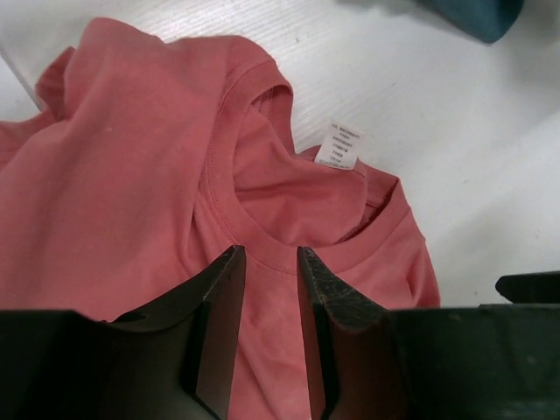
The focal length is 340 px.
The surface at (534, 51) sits 0.313m from the camera.
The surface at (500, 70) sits 0.305m from the camera.
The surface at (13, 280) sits 0.178m from the camera.
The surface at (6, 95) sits 0.191m from the camera.
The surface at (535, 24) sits 0.309m from the camera.
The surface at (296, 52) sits 0.253m from the camera.
